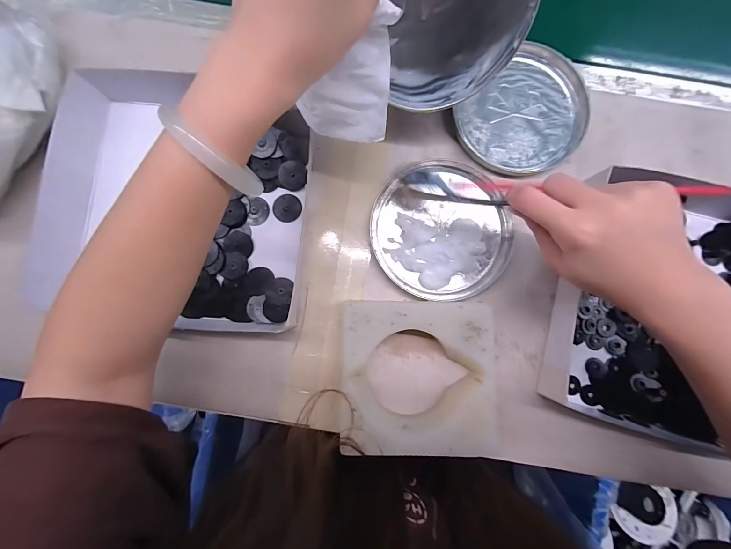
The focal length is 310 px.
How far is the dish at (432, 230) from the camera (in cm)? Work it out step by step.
Edges: (369, 232), (513, 232)
True size ≈ 13.2 cm
Size in pixels = 513 - 369 = 144 px
Depth = focal length · true size / size in pixels = 310 · 13.2 / 144 = 28.4 cm
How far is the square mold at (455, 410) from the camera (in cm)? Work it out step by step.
Edges: (341, 379), (496, 379)
True size ≈ 13.1 cm
Size in pixels = 496 - 341 = 155 px
Depth = focal length · true size / size in pixels = 310 · 13.1 / 155 = 26.2 cm
